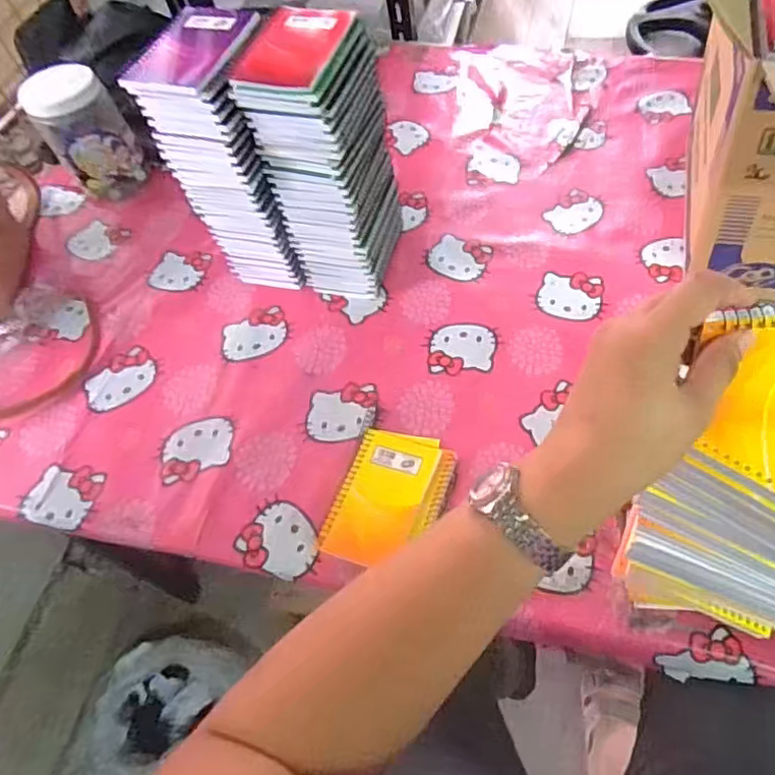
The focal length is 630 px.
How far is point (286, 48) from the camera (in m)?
0.60
